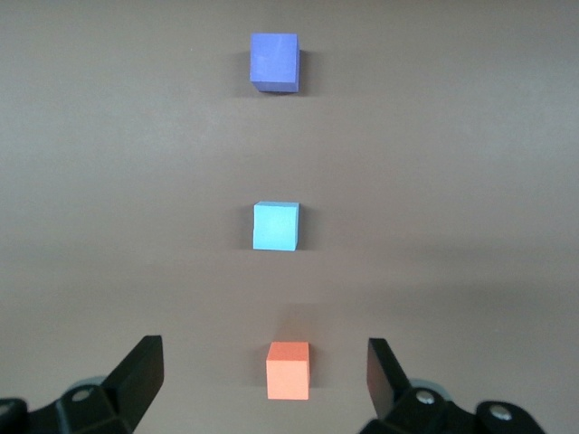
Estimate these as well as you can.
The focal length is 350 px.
Question: Can you tell how far the purple block @ (273,62) is from the camera? Round it. Spell it out.
Answer: forty-five centimetres

Question: Edge to edge, how wide is the orange block @ (287,371)? Round it. Spell it out.
Answer: six centimetres

Question: What's the depth to the blue block @ (276,225)? Round it. Spell it out.
Answer: forty-eight centimetres

Question: At what distance from the camera does the orange block @ (287,371) appear? Round it. Spell it out.
Answer: fifty-two centimetres

